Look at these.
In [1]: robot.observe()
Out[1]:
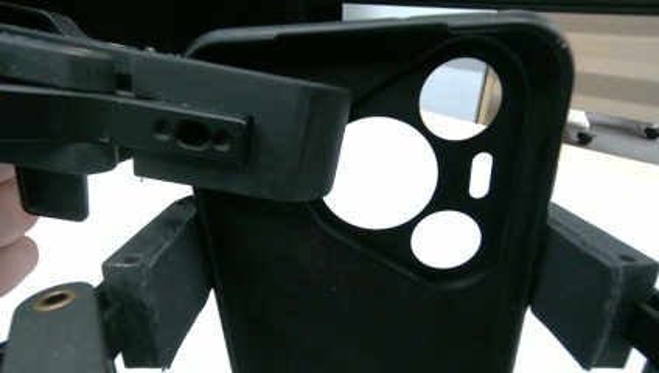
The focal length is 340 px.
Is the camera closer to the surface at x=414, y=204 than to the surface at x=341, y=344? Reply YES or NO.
NO
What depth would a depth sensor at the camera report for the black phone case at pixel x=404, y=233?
about 7.8 centimetres
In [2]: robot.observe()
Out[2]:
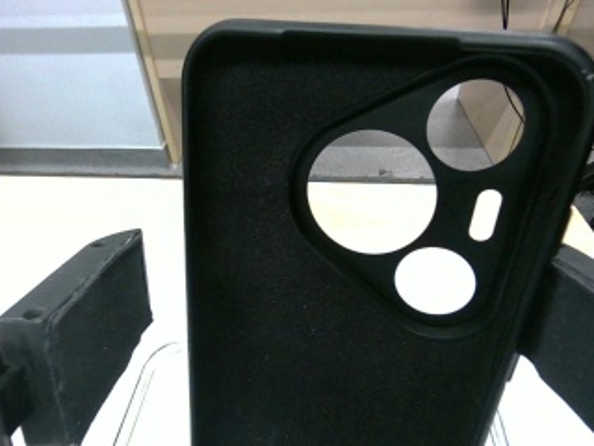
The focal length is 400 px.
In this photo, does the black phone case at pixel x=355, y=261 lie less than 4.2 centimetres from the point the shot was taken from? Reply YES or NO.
NO
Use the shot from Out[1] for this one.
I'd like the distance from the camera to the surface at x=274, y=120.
about 6.1 centimetres
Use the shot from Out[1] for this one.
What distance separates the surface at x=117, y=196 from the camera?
about 35.9 centimetres
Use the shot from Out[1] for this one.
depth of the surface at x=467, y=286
about 7.9 centimetres
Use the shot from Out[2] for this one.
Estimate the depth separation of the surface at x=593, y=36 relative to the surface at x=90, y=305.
about 103.7 centimetres
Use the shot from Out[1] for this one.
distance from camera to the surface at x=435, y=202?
about 7.6 centimetres
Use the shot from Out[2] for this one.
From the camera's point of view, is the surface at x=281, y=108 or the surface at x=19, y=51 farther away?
the surface at x=19, y=51
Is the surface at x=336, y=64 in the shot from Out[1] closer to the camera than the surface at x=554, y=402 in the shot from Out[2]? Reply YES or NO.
YES
